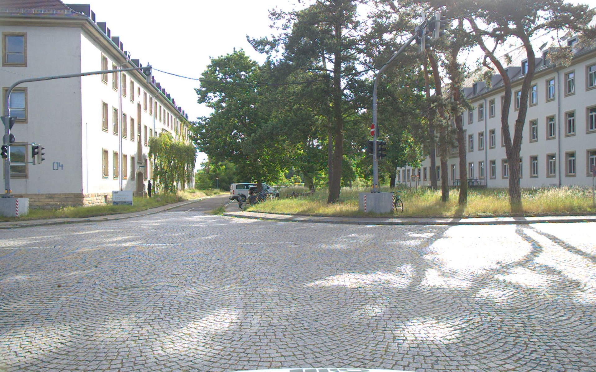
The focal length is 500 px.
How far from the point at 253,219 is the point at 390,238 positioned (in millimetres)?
10660

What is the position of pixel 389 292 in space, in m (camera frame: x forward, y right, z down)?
(7.20, 1.24, 1.51)

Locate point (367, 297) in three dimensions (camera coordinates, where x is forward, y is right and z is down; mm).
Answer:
(6915, 900, 1510)

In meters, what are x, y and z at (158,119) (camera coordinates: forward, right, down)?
(60.93, -17.50, -7.36)

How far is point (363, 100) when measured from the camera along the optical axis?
98.1 feet

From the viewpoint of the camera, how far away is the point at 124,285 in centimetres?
789

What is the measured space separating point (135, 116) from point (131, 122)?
0.91 meters

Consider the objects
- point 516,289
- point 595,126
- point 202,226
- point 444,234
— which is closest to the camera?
point 516,289

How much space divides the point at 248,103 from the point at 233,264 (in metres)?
32.4

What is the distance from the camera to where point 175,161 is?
53.0 meters

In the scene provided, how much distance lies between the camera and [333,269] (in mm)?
9317

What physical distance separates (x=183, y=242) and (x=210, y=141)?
29.2 meters

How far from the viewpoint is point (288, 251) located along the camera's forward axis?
11849mm

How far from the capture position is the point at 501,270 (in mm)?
9167

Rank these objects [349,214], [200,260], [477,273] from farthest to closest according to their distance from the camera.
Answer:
[349,214]
[200,260]
[477,273]

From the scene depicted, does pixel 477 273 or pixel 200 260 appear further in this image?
pixel 200 260

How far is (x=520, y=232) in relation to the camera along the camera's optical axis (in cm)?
1576

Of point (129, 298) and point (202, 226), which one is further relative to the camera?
point (202, 226)

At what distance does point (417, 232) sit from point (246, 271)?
8196mm

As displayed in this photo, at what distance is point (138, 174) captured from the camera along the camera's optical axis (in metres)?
51.0

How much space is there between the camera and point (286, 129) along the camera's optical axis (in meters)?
27.2

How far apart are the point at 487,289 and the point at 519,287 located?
1.84 feet
